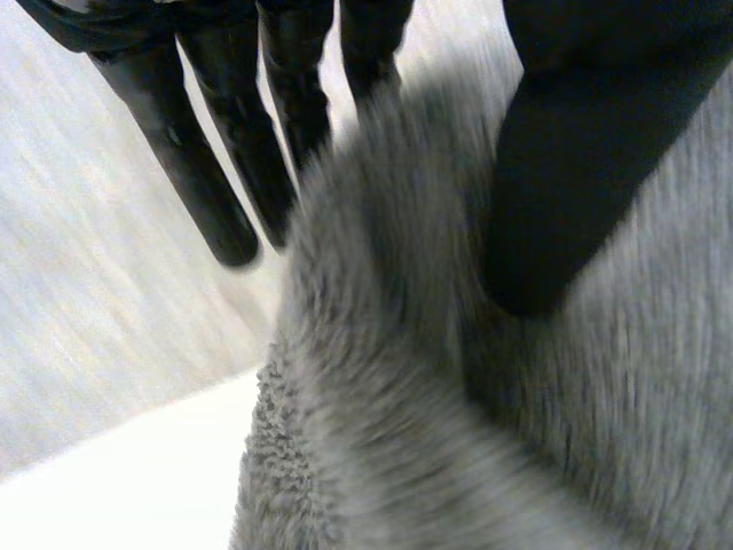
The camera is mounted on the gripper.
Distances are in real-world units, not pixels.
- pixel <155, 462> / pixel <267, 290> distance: 264 millimeters.
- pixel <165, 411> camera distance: 544 millimeters.
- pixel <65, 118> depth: 493 millimeters.
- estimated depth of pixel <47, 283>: 493 millimeters.
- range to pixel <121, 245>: 529 millimeters.
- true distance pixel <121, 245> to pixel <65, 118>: 149 millimeters.
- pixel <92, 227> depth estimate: 512 millimeters.
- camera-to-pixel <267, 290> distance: 624 millimeters.
